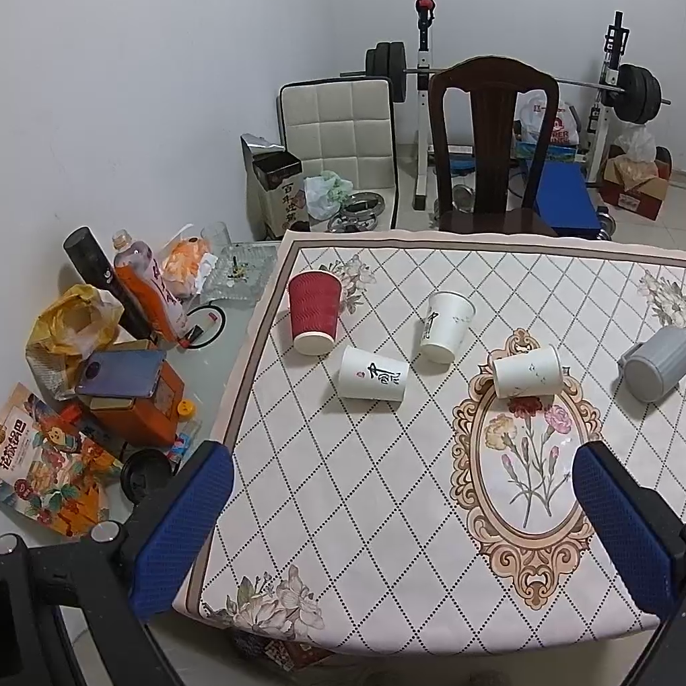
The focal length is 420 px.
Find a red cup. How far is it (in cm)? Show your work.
Pixel: (315, 311)
Opposite edges: (314, 270), (314, 357)
Apparent size = 357 - 270 = 87 px
Physical size: about 13.1 cm
Distance = focal length * physical size / apparent size = 420 * 13.1 / 87 = 63.2 cm
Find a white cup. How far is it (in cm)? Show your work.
Pixel: (527, 371)
Opposite edges: (527, 352), (532, 396)
Apparent size = sqrt((532 - 527)^2 + (396 - 352)^2) = 44 px
Physical size: about 5.9 cm
Distance = focal length * physical size / apparent size = 420 * 5.9 / 44 = 56.3 cm
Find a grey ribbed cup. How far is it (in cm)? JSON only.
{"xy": [658, 363], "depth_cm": 48.9}
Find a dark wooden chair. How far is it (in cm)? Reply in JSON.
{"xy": [492, 149], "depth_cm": 122.2}
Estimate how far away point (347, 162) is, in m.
1.396
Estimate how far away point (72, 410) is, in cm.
46.2
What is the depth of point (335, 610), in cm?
38.4
